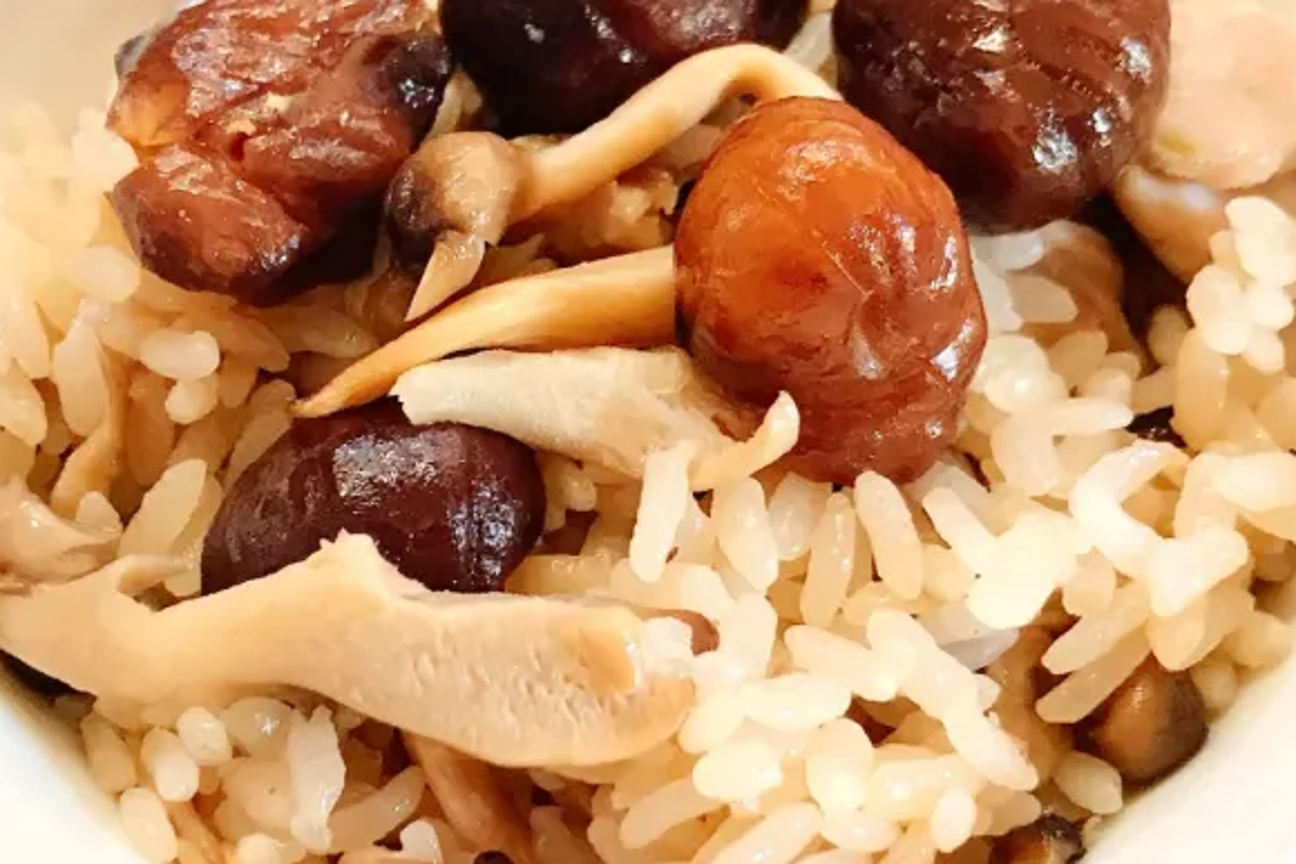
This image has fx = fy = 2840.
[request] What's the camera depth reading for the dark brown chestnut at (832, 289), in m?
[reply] 0.163
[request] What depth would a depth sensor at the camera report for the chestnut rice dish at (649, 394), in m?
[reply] 0.171
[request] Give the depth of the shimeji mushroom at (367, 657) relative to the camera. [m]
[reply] 0.164
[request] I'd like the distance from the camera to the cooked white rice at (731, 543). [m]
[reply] 0.168
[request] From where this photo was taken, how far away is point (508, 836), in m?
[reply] 0.173
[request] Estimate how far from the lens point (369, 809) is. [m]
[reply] 0.173
